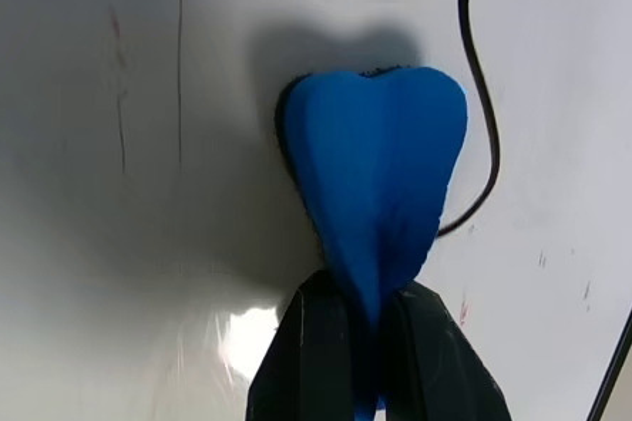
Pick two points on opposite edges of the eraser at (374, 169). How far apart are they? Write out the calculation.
Actual size ≈ 4.3 cm
Endpoints: (369, 75), (383, 302)
Apparent size = √((383 - 369)² + (302 - 75)²) = 227 px
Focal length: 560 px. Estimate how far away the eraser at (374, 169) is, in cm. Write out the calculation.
Distance from the camera = focal length · actual size / apparent size = 560 · 4.3 / 227 = 10.6 cm
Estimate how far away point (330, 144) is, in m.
0.103
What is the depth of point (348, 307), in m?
0.111
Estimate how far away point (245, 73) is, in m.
0.107
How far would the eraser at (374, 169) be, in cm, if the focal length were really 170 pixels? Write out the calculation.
Distance from the camera = focal length · actual size / apparent size = 170 · 4.3 / 227 = 3.2 cm
